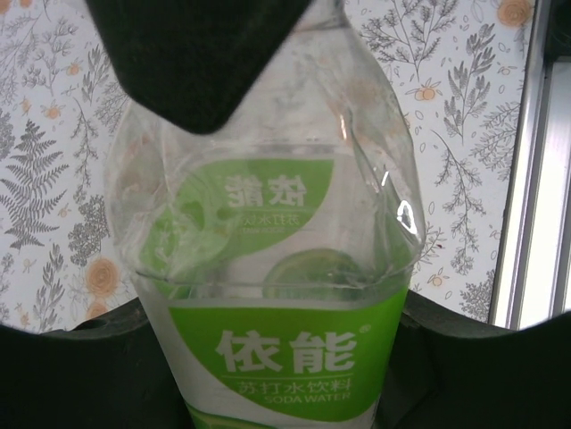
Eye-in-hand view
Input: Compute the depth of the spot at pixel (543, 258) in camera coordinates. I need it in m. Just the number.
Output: 0.288
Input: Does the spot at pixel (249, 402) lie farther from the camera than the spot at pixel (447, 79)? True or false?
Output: False
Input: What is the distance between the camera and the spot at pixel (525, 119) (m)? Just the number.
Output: 0.302
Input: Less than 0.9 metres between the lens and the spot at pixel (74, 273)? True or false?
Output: True
